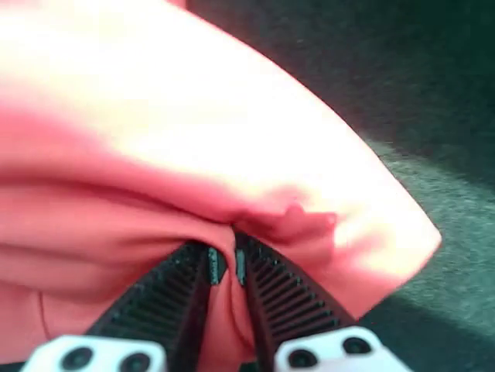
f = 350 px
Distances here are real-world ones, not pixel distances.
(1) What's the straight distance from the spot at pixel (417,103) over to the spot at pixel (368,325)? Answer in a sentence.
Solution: The direct distance between the spot at pixel (417,103) and the spot at pixel (368,325) works out to 11.3 cm.
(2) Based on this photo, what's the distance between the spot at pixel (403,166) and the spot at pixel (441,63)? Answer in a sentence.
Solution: The Euclidean distance from the spot at pixel (403,166) to the spot at pixel (441,63) measures 4.5 cm.
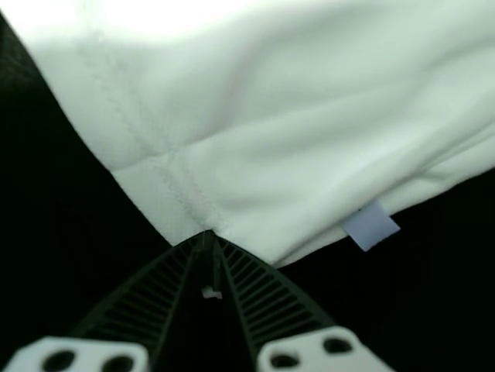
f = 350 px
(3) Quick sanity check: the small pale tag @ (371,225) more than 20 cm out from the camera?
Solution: Nope
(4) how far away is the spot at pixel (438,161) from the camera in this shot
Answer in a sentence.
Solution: The distance between the lens and the spot at pixel (438,161) is 14.6 cm.
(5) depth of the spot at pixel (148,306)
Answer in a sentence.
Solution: In camera coordinates, the spot at pixel (148,306) has a depth of 9.9 cm.
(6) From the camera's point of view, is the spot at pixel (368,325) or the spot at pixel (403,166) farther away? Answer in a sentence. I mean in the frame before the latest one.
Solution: Comparing how far the spot at pixel (403,166) and the spot at pixel (368,325) are from the camera, the farther is the spot at pixel (368,325).
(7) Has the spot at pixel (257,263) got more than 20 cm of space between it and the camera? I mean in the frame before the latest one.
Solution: Nope
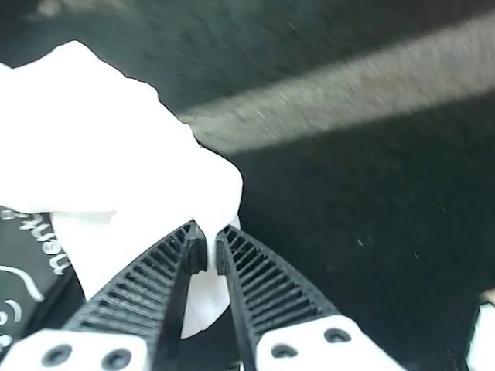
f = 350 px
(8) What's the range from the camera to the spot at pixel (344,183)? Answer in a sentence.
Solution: From where the picture was taken, the spot at pixel (344,183) is about 29.8 cm away.
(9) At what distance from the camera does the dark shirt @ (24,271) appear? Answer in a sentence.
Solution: Looking through the camera, the dark shirt @ (24,271) is about 28.4 cm away.
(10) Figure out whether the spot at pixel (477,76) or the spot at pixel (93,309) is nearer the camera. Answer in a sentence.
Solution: Of the spot at pixel (93,309) and the spot at pixel (477,76), nearest the camera position is the spot at pixel (93,309).
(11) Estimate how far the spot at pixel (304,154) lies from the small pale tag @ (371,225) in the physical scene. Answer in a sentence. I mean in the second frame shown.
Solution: The distance separating the small pale tag @ (371,225) and the spot at pixel (304,154) is roughly 4.3 cm.
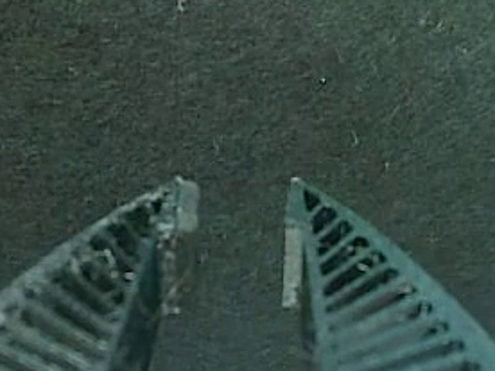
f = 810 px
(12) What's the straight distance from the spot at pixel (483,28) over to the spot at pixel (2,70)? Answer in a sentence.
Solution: The actual distance between the spot at pixel (483,28) and the spot at pixel (2,70) is close to 15.2 cm.
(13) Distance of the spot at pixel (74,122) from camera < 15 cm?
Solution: Nope
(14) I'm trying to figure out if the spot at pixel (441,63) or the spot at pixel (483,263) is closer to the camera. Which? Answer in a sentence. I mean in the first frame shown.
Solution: For the spot at pixel (441,63) versus the spot at pixel (483,263), closer to the camera is the spot at pixel (441,63).
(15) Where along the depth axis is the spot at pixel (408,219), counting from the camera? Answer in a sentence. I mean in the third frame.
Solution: From the lens, the spot at pixel (408,219) is about 29.6 cm away.
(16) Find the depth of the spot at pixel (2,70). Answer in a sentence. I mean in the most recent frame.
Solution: Seen from the camera, the spot at pixel (2,70) lies at a depth of 24.8 cm.
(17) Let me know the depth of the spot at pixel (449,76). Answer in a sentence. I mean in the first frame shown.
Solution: As far as I can tell, the spot at pixel (449,76) is 14.7 cm from the camera.
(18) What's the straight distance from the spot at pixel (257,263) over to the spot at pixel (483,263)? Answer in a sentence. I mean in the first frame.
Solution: The vector from the spot at pixel (257,263) to the spot at pixel (483,263) has a length of 12.8 cm.
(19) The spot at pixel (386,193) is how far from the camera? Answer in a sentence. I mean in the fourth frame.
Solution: The estimated depth of the spot at pixel (386,193) from the camera is 26.3 cm.
